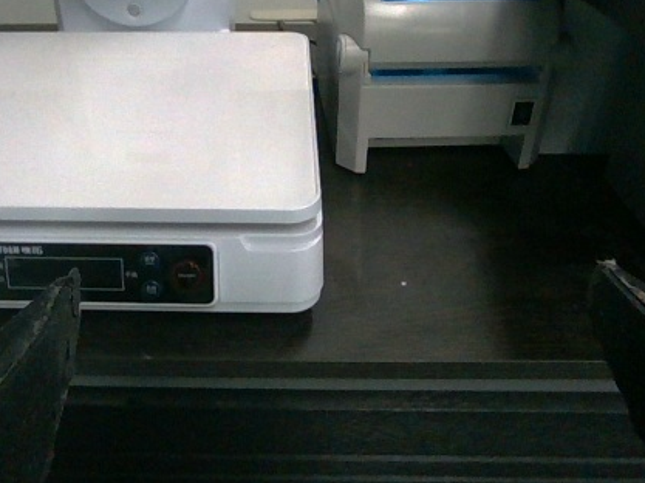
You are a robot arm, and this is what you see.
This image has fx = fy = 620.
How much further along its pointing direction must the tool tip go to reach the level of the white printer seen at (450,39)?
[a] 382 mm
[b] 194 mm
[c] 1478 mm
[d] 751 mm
a

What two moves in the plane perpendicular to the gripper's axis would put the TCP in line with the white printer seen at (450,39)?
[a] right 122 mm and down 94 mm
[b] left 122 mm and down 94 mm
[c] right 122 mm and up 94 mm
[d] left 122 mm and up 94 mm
a

